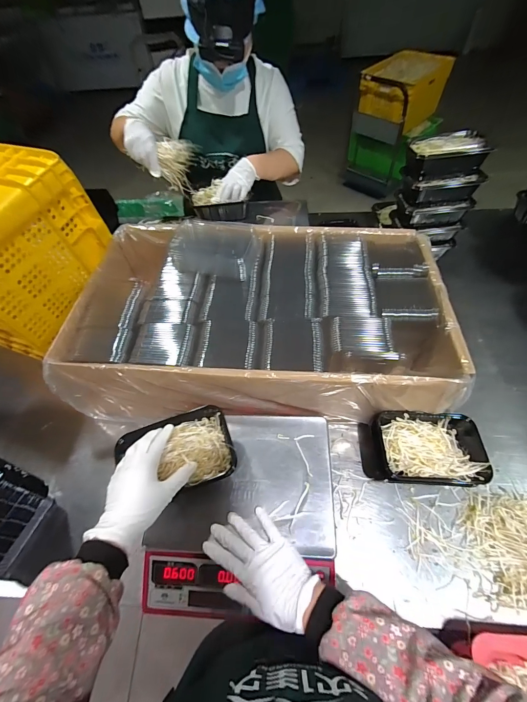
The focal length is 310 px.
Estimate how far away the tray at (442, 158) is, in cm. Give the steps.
Opposite edges: (405, 163), (493, 149)
Actual size ≈ 21.7 cm
Size in the image = √((493 − 405)² + (163 − 149)²) = 89 px
Depth = focal length × actual size / size in the image = 310 × 21.7 / 89 = 75.6 cm
